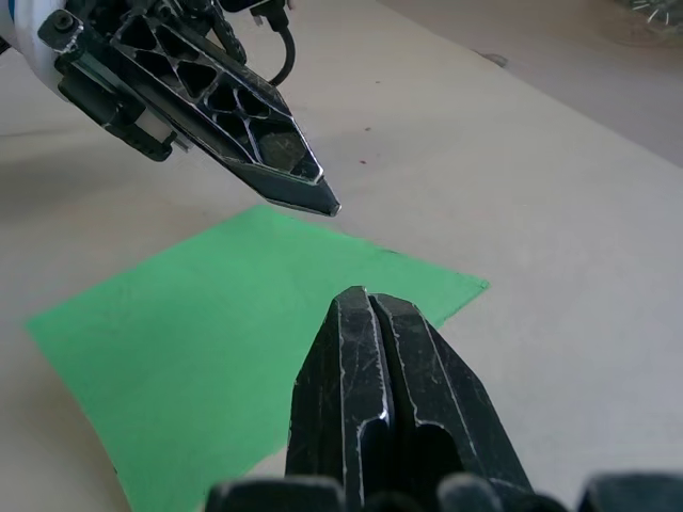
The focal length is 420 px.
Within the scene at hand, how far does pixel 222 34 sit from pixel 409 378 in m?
0.146

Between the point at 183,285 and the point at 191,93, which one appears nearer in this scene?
the point at 191,93

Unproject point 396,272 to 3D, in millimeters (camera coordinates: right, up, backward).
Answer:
(25, -8, -189)

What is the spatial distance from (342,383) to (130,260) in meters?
0.170

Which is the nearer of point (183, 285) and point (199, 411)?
point (199, 411)

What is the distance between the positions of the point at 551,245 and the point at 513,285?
0.106 feet

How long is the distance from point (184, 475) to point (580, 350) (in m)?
0.143

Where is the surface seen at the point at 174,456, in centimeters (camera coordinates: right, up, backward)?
(-5.3, -6.4, -13.1)

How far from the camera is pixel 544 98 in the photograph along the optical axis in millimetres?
288

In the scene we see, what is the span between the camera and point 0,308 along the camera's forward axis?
17.9cm

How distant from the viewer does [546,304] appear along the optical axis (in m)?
0.170

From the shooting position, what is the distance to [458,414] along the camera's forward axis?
0.060 m

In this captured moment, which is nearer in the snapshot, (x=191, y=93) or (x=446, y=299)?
(x=191, y=93)

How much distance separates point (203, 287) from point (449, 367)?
144 millimetres

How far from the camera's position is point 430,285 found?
183 millimetres

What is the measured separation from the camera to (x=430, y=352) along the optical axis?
0.070 m

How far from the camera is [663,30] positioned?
1.134 feet

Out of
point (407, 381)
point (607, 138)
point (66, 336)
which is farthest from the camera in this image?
point (607, 138)

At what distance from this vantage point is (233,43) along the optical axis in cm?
15.8

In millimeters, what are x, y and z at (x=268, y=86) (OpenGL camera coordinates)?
(-22, 51, -127)

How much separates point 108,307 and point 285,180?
0.108 m

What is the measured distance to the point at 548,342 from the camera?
0.516 feet

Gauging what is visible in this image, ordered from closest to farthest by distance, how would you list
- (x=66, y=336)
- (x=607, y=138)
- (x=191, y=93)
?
(x=191, y=93) < (x=66, y=336) < (x=607, y=138)
